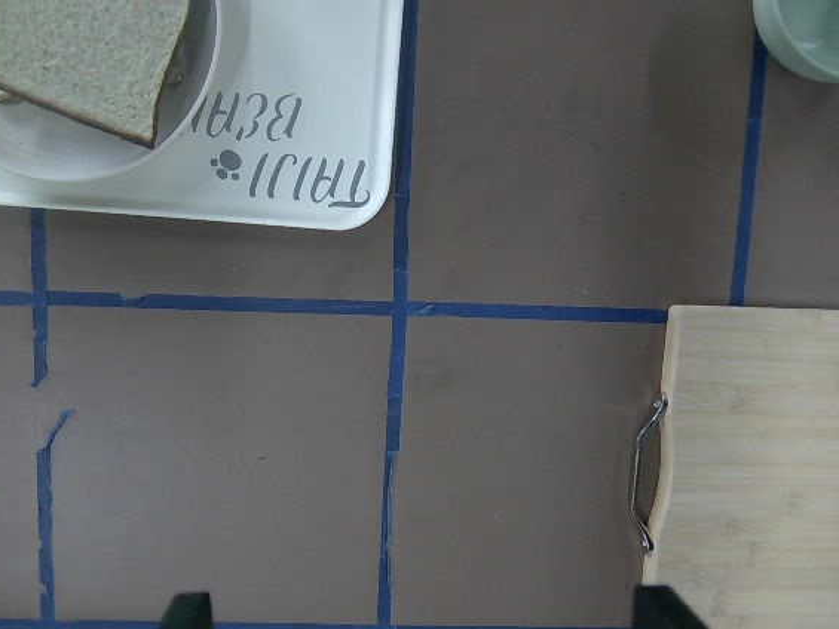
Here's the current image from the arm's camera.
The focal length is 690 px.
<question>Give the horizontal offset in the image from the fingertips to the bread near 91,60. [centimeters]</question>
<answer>Best guess: 17.6 centimeters left.</answer>
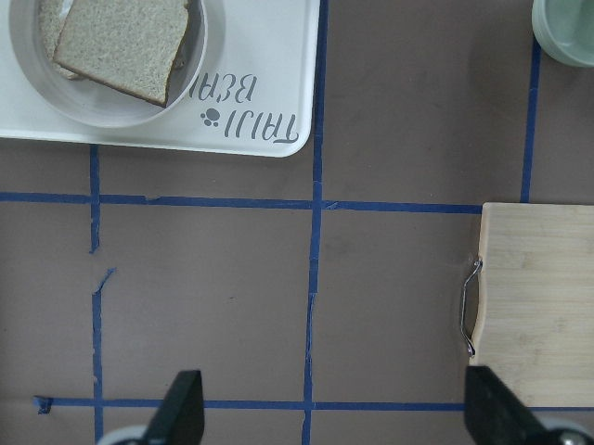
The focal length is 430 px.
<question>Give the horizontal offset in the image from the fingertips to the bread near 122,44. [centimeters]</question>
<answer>Best guess: 18.3 centimeters left.</answer>
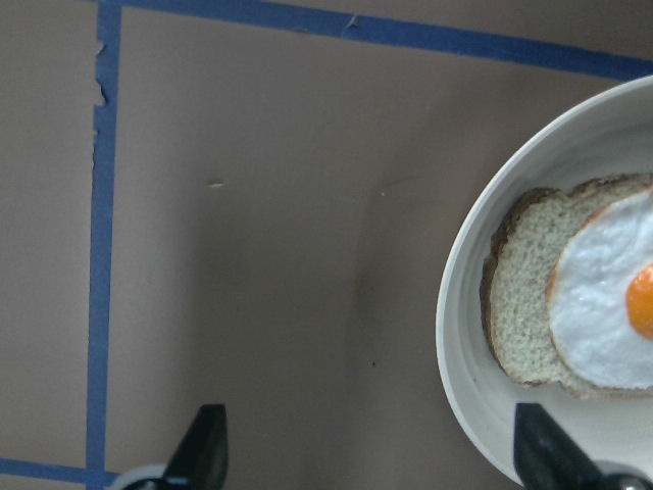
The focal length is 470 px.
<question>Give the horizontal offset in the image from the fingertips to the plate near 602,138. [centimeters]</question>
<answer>Best guess: 10.4 centimeters right.</answer>
